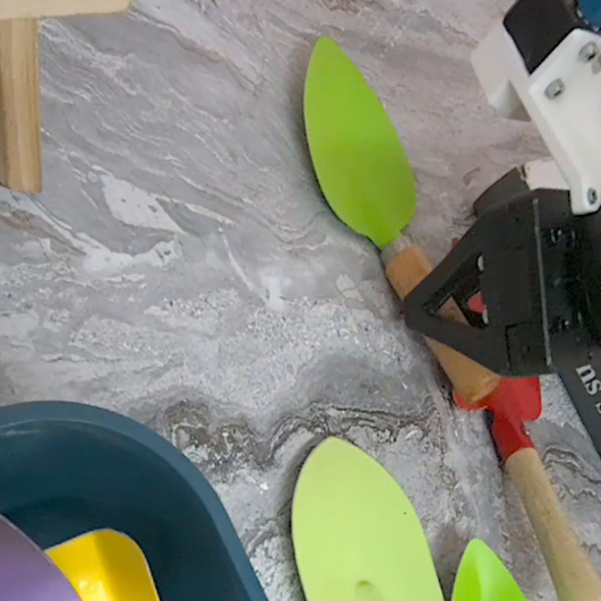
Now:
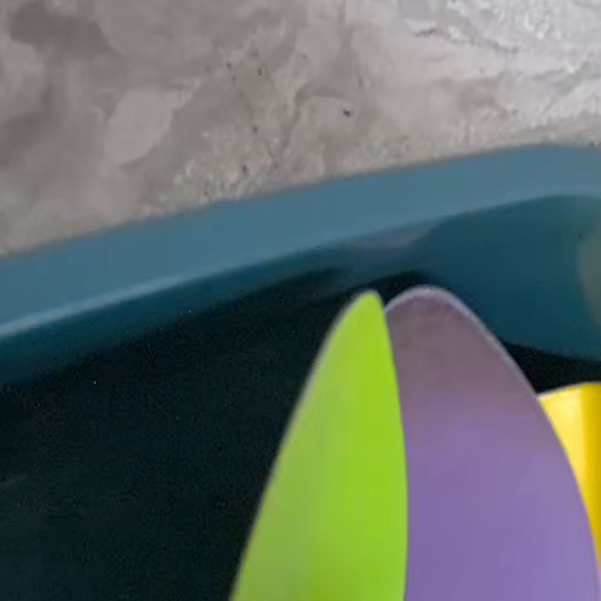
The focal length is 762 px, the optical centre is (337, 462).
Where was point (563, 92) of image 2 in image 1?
[156, 377]
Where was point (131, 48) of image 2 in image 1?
out of view
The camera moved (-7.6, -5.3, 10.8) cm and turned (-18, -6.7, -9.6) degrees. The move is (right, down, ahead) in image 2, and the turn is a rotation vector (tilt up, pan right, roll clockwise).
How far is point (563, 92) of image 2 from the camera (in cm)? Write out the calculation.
Match in image 1: (156, 377)
Lens distortion: small, but non-square pixels can throw off triangulation
Estimated depth ~ 17.6 cm
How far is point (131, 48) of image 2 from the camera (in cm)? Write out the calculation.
Match in image 1: out of view, so can't triangulate
Estimated depth ~ 12.8 cm
